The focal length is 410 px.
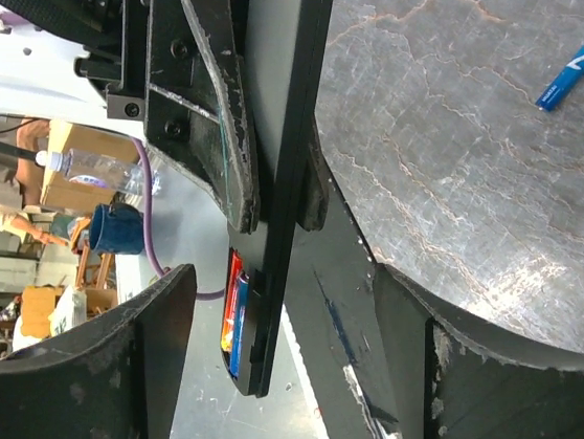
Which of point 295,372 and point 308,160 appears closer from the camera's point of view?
point 308,160

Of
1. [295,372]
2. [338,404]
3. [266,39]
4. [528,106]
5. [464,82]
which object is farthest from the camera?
[295,372]

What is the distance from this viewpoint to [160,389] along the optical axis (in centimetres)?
10.6

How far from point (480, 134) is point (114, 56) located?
25.1cm

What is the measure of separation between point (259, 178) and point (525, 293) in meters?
0.209

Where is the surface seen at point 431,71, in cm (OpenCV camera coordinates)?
(11.3, -11.9, 33.1)

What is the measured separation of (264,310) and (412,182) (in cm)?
23.1

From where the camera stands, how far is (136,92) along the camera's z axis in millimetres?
169

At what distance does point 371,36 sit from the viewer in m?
0.394

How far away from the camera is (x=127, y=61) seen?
0.163 metres

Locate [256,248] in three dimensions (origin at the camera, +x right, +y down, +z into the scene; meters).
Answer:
(-0.011, 0.009, 0.125)

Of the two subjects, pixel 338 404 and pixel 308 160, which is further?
pixel 338 404

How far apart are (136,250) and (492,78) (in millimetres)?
659

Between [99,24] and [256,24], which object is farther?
[99,24]

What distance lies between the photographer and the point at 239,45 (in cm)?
12.8

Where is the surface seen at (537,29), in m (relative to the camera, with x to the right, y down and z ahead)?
(0.163, -0.126, 0.271)

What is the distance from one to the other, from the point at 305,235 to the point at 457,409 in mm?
340

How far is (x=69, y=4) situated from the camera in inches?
8.01

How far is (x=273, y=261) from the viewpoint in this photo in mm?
122

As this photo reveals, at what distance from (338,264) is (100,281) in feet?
9.656

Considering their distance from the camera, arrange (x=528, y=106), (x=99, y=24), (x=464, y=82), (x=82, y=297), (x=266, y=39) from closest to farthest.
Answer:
(x=266, y=39) < (x=99, y=24) < (x=528, y=106) < (x=464, y=82) < (x=82, y=297)

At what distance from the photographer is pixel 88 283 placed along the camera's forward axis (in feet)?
9.896

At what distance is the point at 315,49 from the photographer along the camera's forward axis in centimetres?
10.1
